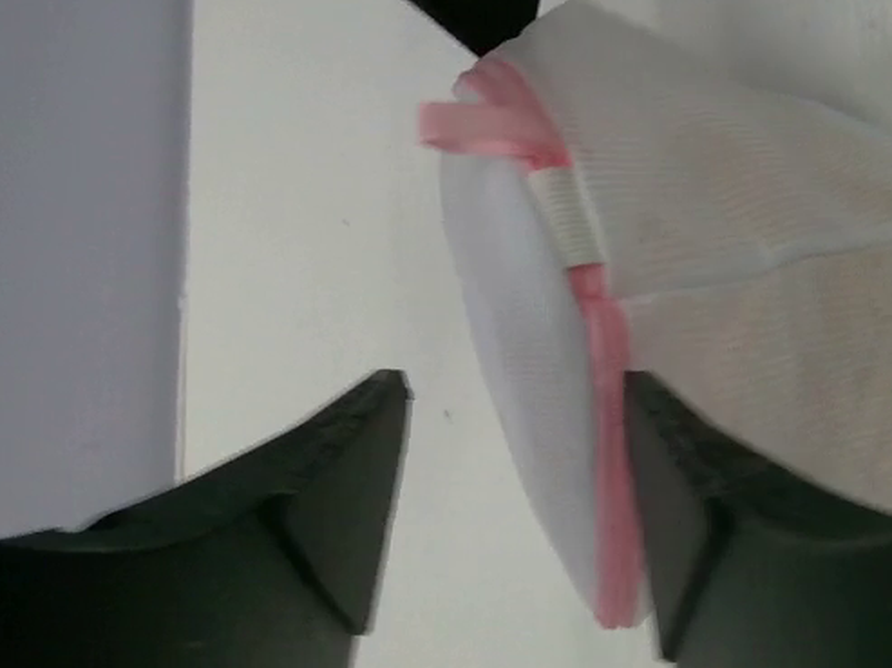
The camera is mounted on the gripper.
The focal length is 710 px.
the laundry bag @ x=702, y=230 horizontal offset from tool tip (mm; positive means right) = +41
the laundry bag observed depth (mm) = 154
